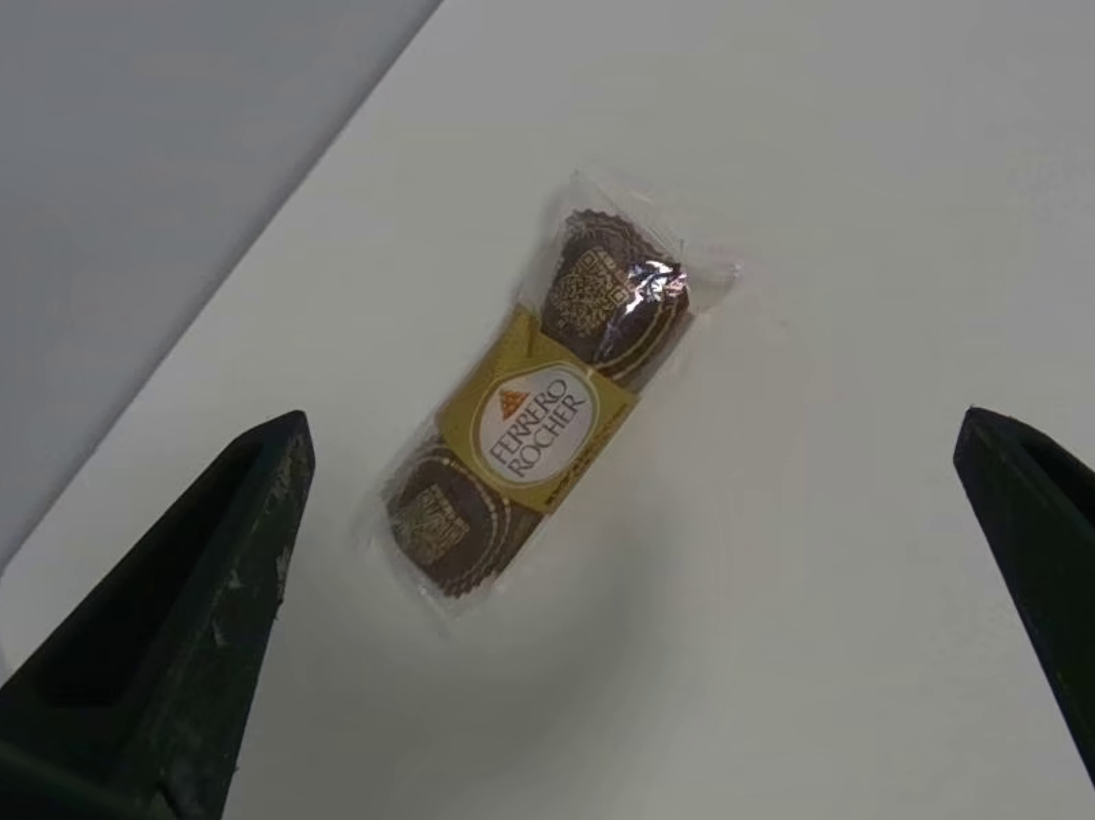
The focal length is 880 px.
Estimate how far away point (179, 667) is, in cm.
7.4
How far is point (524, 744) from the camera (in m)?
0.269
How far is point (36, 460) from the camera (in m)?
0.315
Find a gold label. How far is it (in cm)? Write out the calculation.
Position in the image: (535, 411)
Edges: (482, 478), (575, 357)
Span in pixels = sqrt((575 - 482)**2 + (478 - 357)**2) = 153 px
Physical span ~ 4.1 cm
Depth = focal length * physical span / span in pixels = 880 * 4.1 / 153 = 23.6 cm
